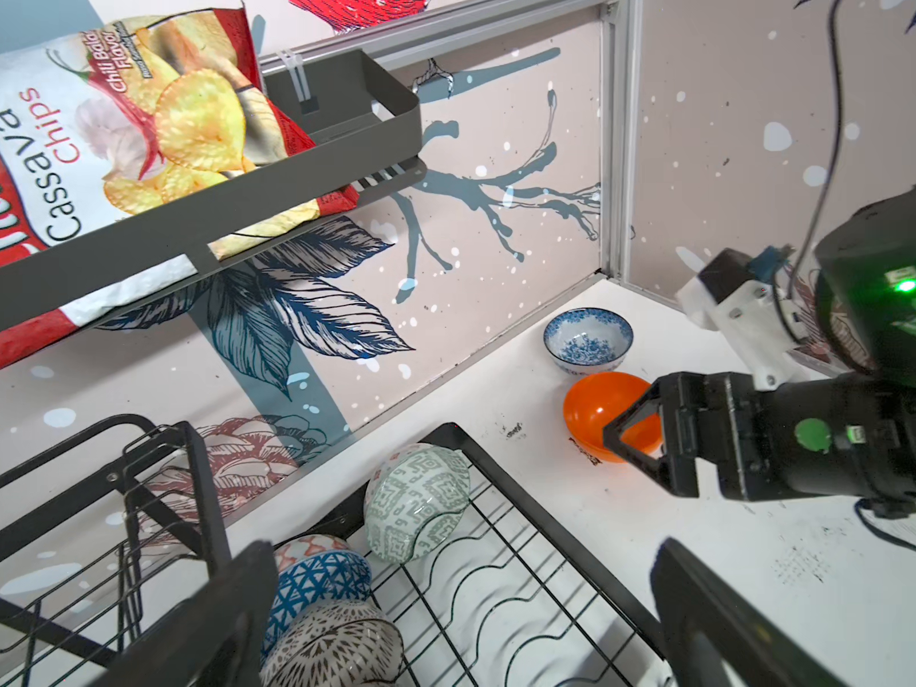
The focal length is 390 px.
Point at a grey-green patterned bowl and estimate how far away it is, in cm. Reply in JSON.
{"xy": [418, 504], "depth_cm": 40.7}
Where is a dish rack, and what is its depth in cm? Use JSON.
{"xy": [509, 609], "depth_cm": 36.4}
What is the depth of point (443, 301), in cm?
61.5
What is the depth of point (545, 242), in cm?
67.8
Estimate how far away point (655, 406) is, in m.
0.247
